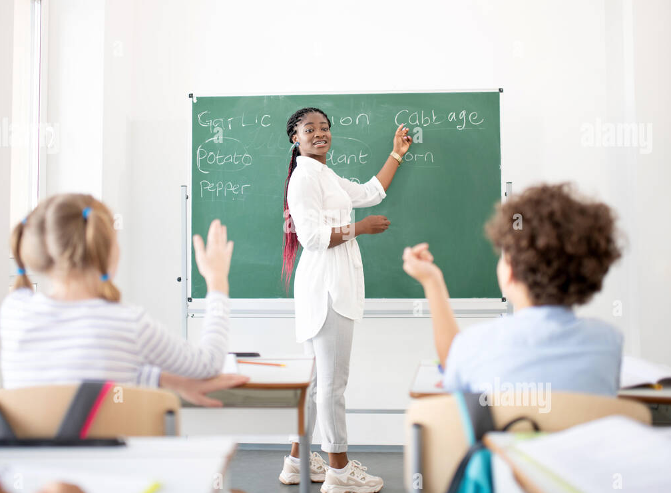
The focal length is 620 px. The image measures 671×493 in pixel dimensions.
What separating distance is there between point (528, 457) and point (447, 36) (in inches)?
126

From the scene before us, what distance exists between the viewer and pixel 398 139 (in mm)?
3526

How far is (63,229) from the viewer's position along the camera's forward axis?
4.59 feet

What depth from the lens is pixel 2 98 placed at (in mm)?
2740

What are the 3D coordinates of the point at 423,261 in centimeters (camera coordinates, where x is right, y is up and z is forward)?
(24, -4, 172)

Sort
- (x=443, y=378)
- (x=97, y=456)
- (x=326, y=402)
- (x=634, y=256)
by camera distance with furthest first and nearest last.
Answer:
(x=634, y=256) > (x=326, y=402) > (x=443, y=378) > (x=97, y=456)

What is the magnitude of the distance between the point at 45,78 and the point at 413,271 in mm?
2880

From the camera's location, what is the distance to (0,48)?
2.72m

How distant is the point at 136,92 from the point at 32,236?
269 cm

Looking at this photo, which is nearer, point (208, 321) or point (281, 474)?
point (208, 321)

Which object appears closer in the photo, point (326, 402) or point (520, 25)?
point (326, 402)

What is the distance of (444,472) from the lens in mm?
1242

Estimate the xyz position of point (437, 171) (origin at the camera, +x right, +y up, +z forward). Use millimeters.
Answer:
(581, 424, 3544)

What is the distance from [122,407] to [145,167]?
279cm

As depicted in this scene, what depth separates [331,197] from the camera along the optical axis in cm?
293

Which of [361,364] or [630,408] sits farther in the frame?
[361,364]

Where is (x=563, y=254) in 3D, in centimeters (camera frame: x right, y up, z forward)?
(52, -2, 142)

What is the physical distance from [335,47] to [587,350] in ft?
9.52

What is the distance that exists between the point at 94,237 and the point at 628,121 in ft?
10.2

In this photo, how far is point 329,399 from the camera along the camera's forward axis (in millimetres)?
2782

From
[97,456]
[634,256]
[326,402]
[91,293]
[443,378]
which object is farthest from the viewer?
[634,256]

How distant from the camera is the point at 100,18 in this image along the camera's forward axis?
11.8 feet

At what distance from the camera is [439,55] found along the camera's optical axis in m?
3.76
